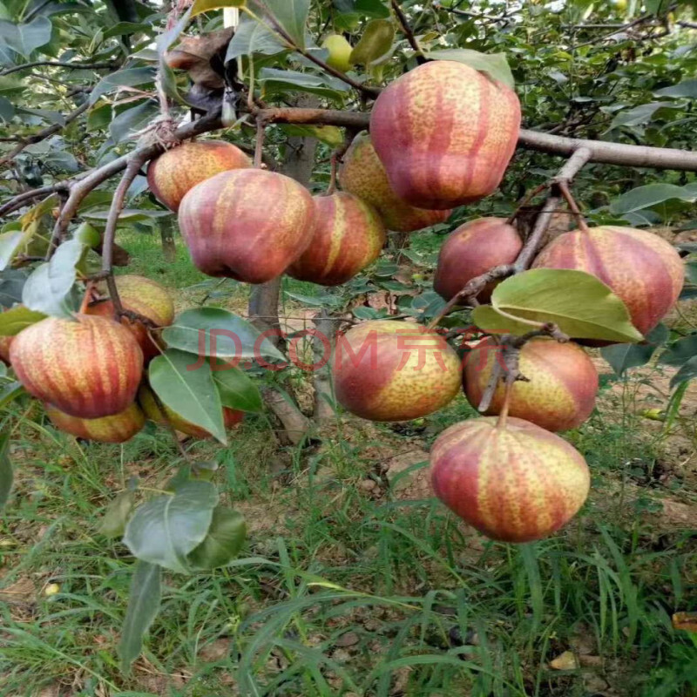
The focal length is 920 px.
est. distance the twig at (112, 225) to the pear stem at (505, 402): 240 millimeters
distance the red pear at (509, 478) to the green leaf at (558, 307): 90 millimeters
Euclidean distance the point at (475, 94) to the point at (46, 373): 280 millimeters
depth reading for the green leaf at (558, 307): 461 millimeters
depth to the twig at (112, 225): 519 millimeters
